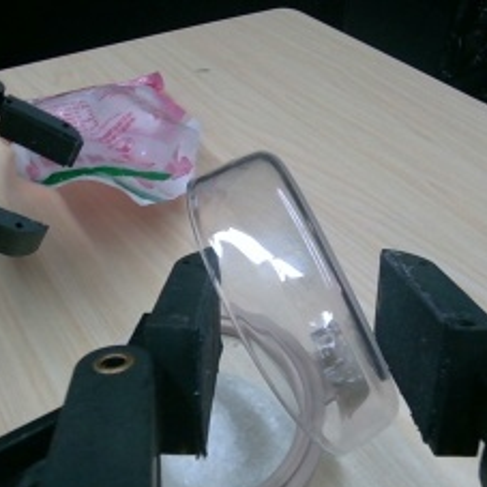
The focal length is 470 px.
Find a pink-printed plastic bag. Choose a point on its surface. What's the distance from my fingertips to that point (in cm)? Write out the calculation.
Where the fingertips would meet: at (295, 284), depth ≈ 11.2 cm
Pink-printed plastic bag: at (138, 129), depth ≈ 33.4 cm
Forward = object depth - fingertip depth = 33.4 - 11.2 = 22.2 cm
Right of the fingertips ≈ -9.5 cm
Down from the fingertips ≈ -9.8 cm
Distance = √(forward² + right² + down²) = √(22.2² + (-9.5)² + (-9.8)²) = 26.1 cm
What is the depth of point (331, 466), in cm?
22.9
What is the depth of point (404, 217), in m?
0.361
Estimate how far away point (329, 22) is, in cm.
147.6
